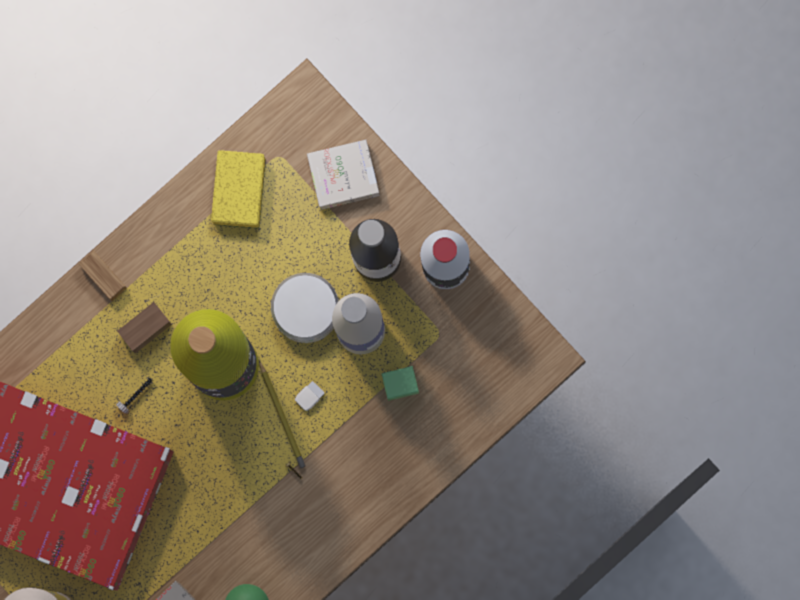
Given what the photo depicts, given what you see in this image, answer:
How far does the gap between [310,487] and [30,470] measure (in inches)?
13.67

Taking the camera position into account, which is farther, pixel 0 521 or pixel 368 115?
pixel 368 115

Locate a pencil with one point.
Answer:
[282, 416]

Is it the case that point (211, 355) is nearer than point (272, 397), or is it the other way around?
point (211, 355)

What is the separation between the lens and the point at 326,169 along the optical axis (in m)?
3.806

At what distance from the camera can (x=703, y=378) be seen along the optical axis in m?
4.453

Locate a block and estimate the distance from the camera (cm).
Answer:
(144, 327), 377.8 cm

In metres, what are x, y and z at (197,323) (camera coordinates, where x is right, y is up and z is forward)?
(-0.236, -0.027, 3.542)

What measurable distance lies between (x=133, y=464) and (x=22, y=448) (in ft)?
0.455

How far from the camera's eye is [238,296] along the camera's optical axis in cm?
381.6

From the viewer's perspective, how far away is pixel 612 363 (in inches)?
175.54

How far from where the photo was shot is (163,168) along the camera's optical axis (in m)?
4.509

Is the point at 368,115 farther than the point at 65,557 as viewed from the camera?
Yes

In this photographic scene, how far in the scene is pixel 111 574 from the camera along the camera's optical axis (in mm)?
3724

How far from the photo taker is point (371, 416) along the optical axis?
379.5 cm

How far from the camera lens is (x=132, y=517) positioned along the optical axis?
373.2 cm

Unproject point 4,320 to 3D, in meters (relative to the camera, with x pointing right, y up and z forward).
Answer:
(-0.584, -0.030, 4.488)

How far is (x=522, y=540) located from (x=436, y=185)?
21.21 inches

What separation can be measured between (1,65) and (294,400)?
38.98 inches
